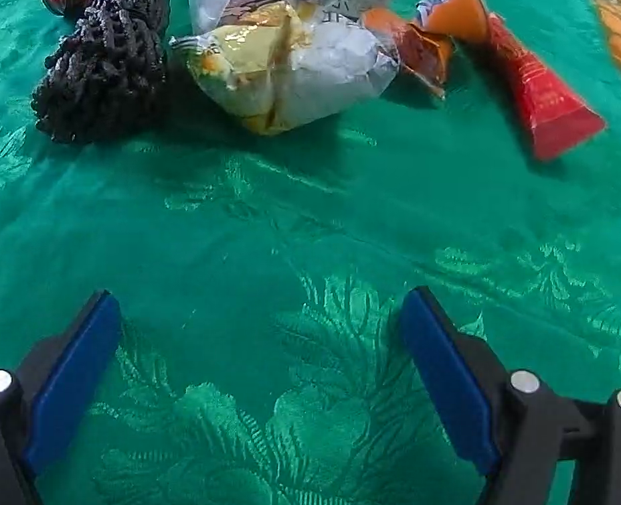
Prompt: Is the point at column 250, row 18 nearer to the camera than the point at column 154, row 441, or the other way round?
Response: the point at column 154, row 441

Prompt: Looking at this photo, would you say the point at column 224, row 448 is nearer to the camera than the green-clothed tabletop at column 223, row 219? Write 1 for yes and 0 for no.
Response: 1

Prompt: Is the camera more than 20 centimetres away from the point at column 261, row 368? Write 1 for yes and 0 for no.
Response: 0

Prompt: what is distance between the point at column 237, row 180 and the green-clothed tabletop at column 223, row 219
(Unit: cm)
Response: 1.8 centimetres

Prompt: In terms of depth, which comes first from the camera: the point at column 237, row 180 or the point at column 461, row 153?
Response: the point at column 237, row 180

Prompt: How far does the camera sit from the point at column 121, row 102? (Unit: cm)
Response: 12.5 centimetres

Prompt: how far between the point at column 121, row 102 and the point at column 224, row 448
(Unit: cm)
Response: 11.5 centimetres

